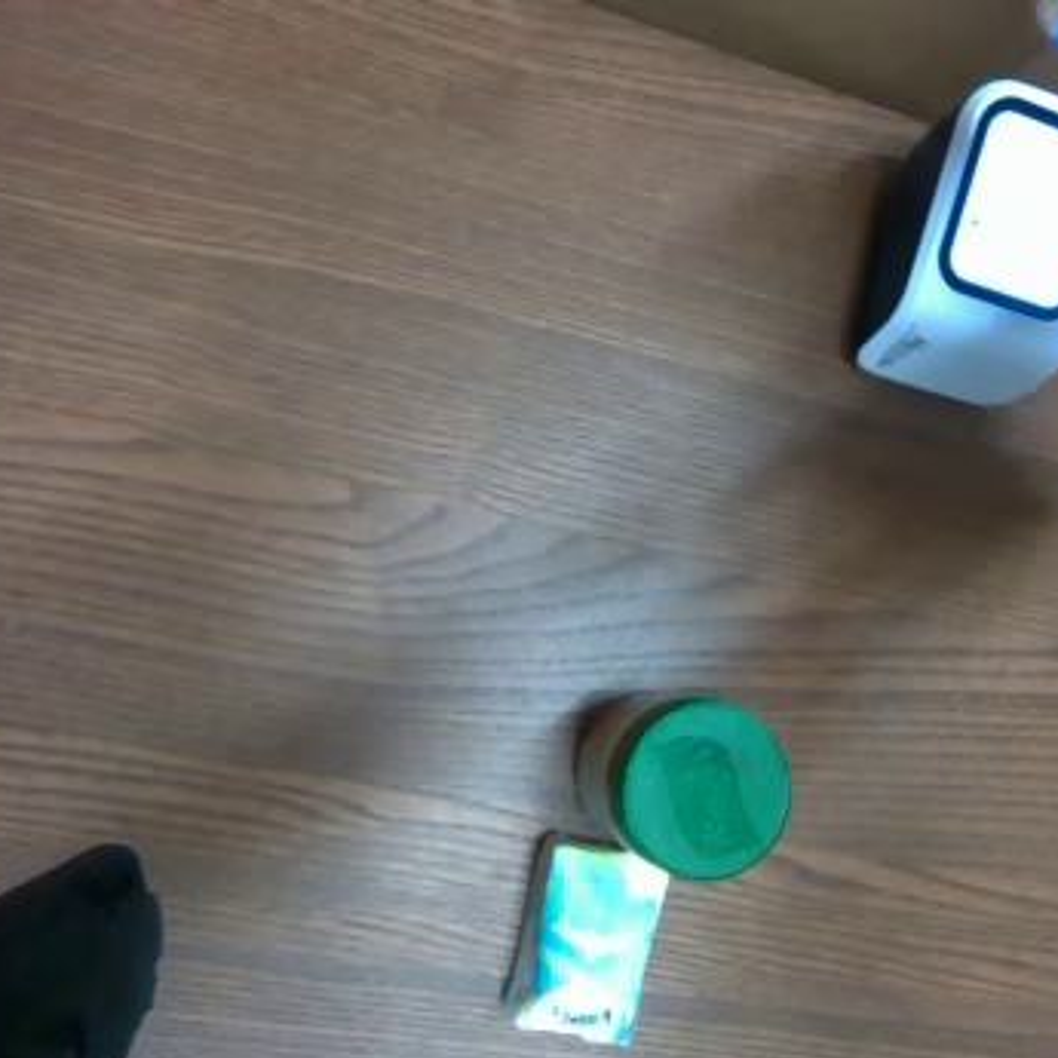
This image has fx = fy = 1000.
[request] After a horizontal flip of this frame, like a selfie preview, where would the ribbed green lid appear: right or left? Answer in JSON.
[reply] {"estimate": "left"}
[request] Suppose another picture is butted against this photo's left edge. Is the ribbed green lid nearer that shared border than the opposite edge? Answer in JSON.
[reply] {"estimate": "no"}
